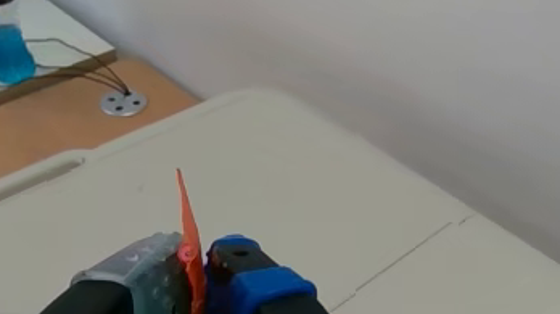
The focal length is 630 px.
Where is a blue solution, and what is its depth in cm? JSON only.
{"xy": [12, 58], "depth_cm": 101.5}
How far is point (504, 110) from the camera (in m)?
0.628
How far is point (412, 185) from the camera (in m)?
0.561
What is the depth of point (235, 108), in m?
0.634
